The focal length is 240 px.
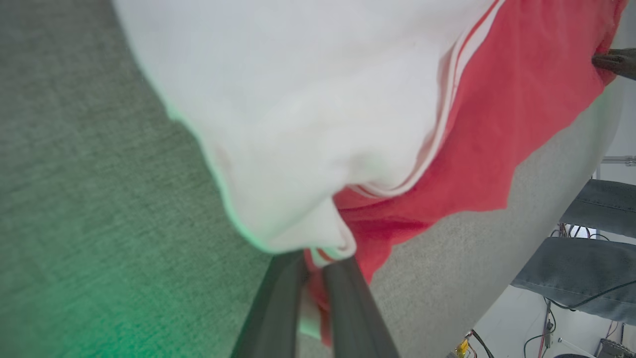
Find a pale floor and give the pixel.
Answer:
(516,323)

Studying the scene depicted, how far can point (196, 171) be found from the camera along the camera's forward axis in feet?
0.241

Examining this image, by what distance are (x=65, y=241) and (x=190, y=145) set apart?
40 millimetres

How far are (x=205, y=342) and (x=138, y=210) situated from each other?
0.166 feet

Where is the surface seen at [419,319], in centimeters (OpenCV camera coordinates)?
(6.2, 8.0, 14.6)

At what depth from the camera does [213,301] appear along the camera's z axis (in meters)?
0.081

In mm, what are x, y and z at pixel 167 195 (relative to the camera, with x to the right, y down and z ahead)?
(-44, 2, 70)

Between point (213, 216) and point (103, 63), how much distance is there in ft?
0.163

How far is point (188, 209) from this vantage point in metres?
0.074

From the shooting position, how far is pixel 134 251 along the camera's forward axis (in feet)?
0.223

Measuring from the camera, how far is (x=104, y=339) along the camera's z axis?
0.066 meters

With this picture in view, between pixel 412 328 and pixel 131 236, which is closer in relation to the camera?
pixel 131 236

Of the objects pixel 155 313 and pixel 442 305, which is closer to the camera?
pixel 155 313

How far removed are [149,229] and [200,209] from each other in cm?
1.5

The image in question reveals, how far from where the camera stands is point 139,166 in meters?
0.066

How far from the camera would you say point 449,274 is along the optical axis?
0.508 feet

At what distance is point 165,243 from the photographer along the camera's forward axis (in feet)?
0.236

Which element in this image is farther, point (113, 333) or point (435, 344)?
point (435, 344)
